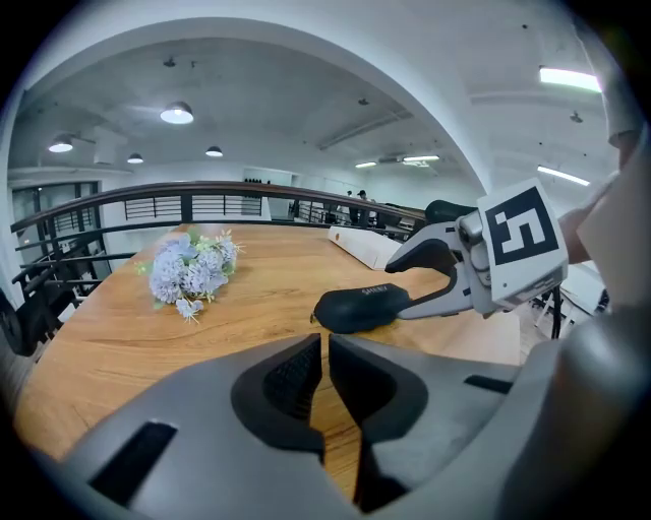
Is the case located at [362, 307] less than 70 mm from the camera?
No.

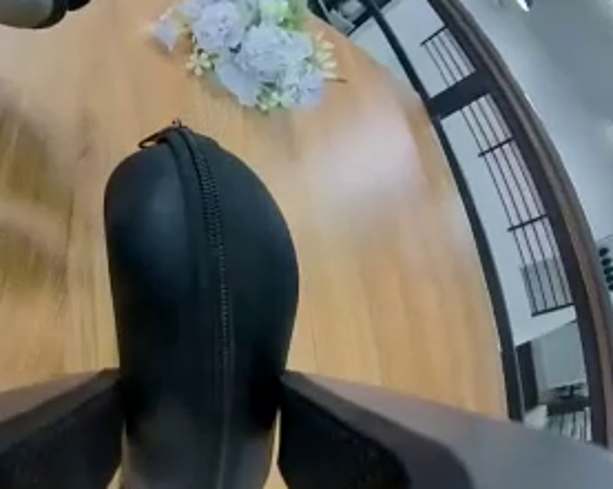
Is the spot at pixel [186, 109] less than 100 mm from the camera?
No.

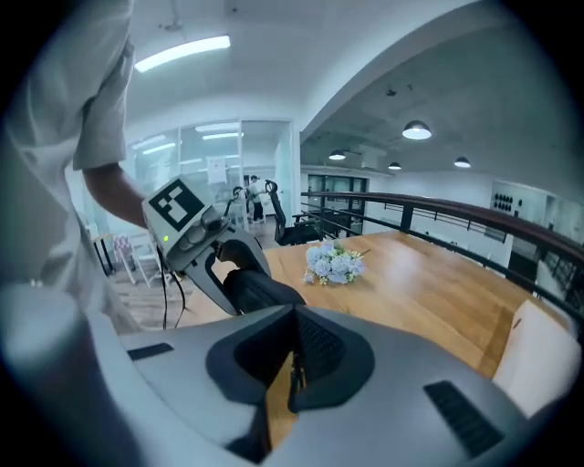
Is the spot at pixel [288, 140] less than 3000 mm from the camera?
Yes.

